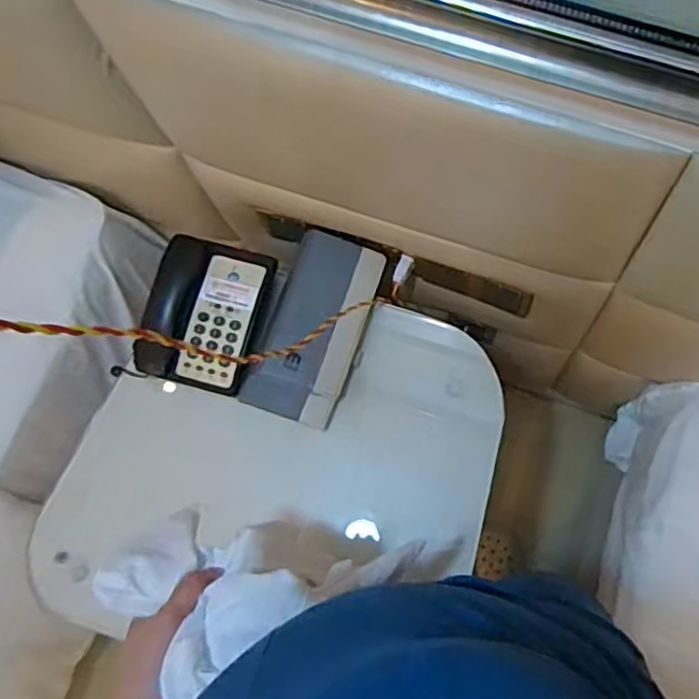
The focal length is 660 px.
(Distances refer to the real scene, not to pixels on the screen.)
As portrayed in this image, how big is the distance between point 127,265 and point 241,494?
0.490 m

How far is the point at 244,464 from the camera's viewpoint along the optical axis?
0.977 meters

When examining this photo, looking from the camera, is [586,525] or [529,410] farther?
[529,410]

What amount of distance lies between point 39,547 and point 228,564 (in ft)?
1.809

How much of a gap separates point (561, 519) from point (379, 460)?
620 millimetres

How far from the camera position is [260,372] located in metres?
0.981

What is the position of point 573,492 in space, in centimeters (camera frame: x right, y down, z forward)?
(50.3, 31.7, 139.1)

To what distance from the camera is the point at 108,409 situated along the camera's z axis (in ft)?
3.441

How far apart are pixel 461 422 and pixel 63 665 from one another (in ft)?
2.760

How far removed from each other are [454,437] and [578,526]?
1.919ft

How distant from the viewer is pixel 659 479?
927mm

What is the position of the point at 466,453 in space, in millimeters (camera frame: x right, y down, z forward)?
(178, 152, 942)

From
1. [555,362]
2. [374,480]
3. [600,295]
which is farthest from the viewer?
[555,362]

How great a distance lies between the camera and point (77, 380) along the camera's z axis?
1189mm

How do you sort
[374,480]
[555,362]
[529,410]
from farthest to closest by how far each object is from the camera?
[529,410] → [555,362] → [374,480]

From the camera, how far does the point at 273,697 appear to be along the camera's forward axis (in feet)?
1.047

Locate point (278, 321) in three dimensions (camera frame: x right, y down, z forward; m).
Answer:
(-0.090, -0.039, 1.019)

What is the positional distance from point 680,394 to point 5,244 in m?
1.108

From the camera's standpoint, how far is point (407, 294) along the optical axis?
3.592ft

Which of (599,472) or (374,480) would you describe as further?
(599,472)

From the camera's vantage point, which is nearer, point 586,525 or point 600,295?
point 600,295

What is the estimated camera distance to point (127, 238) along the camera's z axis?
1.231 m

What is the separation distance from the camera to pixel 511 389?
1.505 meters
